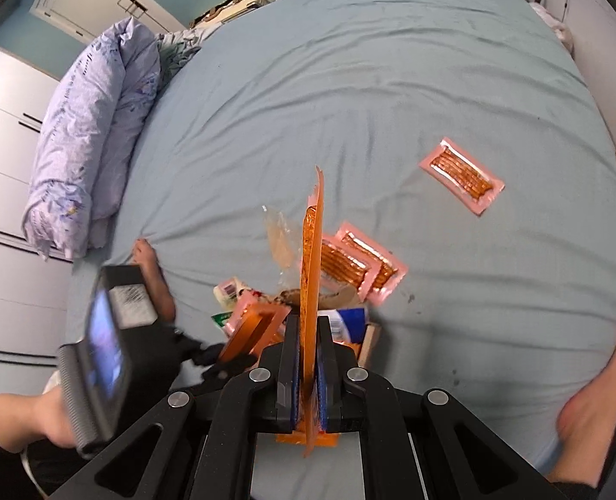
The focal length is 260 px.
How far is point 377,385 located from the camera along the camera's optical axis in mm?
70

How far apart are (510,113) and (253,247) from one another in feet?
1.67

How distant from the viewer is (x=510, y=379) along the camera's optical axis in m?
0.23

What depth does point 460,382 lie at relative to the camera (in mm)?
261

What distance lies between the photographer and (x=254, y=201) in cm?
45.8

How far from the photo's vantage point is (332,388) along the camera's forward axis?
72 mm

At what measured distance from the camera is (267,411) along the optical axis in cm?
6.4

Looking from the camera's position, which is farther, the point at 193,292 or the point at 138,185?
the point at 138,185

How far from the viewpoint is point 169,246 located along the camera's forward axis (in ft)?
1.75

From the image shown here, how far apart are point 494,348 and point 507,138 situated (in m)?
0.32

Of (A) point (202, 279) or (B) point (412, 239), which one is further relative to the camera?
(A) point (202, 279)

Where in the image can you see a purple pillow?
[87, 136]

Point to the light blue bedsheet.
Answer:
(349, 72)

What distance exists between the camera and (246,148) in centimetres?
49.5

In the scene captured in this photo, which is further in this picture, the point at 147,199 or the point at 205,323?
the point at 147,199

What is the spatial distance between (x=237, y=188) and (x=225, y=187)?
3.1cm

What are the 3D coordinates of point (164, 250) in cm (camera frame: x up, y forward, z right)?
(0.1, 53.9, -32.5)

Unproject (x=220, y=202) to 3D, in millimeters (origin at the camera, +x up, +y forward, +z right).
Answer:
(93, 490, -169)

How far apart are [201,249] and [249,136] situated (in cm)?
25.1
